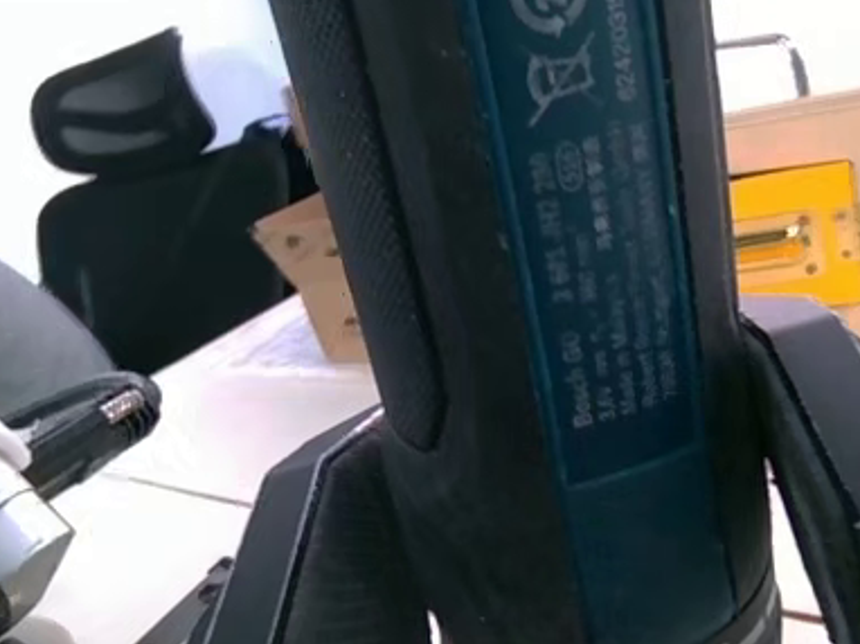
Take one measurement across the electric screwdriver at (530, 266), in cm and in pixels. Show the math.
Actual size ≈ 3.1 cm
Endpoints: (354, 296), (727, 233)
Size in the image = √((727 − 354)² + (296 − 233)²) = 378 px
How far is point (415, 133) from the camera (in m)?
0.063
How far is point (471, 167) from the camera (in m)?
0.063
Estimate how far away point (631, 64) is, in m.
0.064
